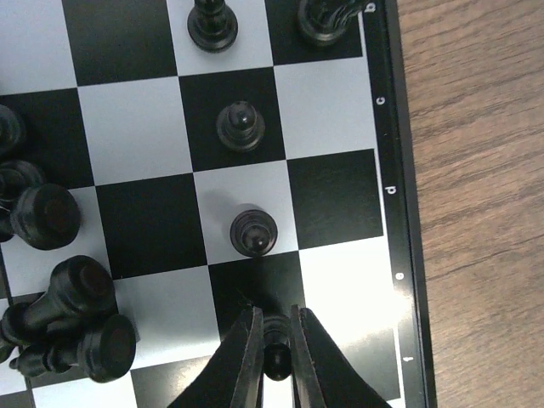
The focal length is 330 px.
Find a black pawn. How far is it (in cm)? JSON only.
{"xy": [212, 23], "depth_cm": 9.8}
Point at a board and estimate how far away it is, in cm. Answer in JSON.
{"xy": [114, 91], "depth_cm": 10.6}
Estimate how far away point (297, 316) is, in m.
0.084
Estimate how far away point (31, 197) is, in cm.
9.0
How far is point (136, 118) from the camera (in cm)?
10.8
